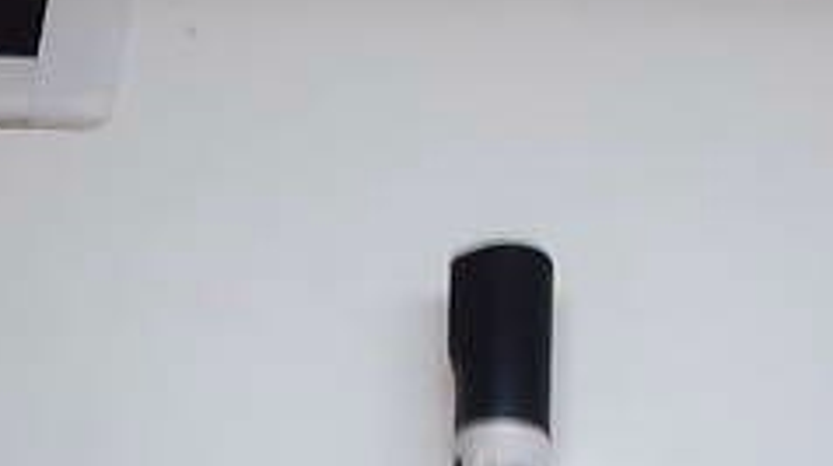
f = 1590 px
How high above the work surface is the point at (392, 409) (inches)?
0.0 in
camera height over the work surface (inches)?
9.3 in
